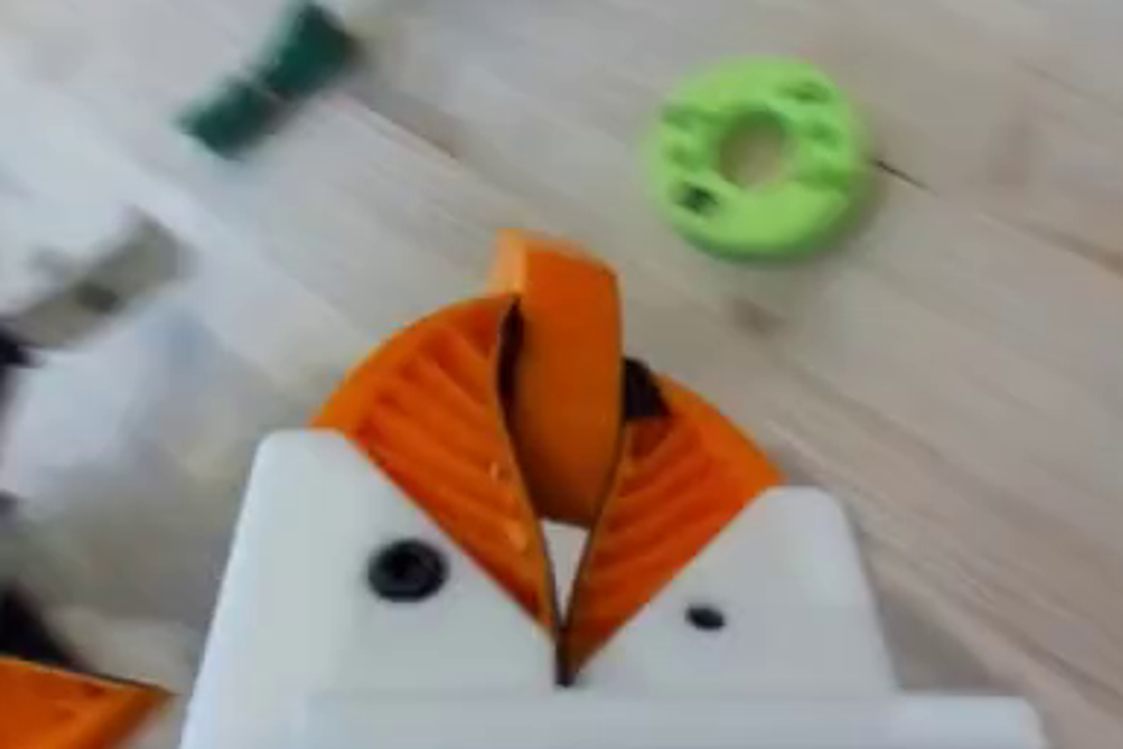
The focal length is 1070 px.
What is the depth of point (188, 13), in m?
0.606
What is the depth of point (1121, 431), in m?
0.378
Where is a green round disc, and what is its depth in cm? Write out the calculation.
Position in the image: (755, 100)
Edges: (647, 159), (870, 159)
Apparent span = 870 - 647 = 223 px
True span: about 9.1 cm
Depth = focal length * true span / apparent span = 1070 * 9.1 / 223 = 43.7 cm
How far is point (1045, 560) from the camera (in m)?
0.371
